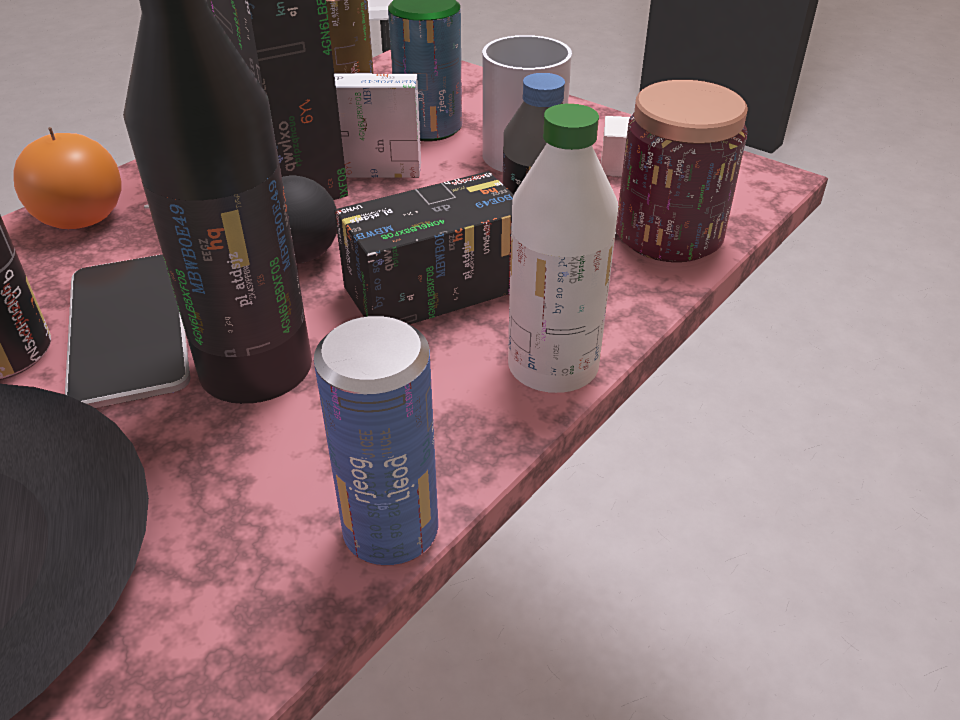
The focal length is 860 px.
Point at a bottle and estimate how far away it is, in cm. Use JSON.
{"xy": [561, 257], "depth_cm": 49.5}
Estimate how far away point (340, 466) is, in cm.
41.6
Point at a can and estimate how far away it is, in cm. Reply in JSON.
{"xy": [432, 59], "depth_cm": 78.0}
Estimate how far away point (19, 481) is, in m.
0.50
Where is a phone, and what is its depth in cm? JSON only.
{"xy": [124, 334], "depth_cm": 59.8}
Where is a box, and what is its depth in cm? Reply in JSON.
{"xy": [379, 125], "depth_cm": 74.8}
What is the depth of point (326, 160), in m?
0.72
